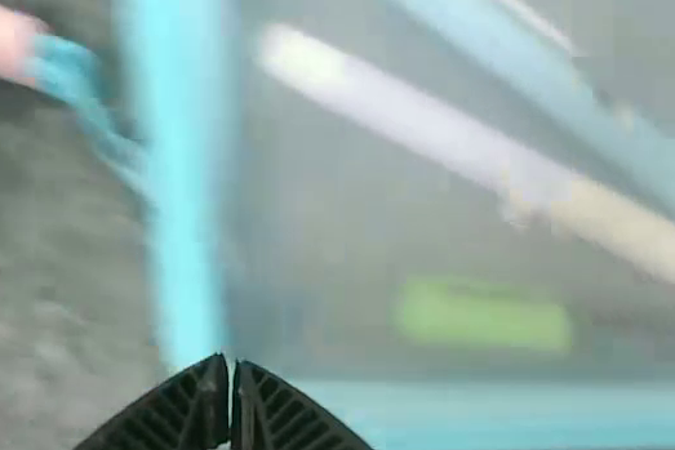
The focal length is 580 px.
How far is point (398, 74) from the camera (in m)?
0.139
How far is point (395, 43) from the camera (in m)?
0.138
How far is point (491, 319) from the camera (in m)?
0.154
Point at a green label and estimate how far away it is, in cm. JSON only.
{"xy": [482, 315], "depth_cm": 15.4}
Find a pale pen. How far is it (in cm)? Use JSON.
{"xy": [430, 129], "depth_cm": 14.3}
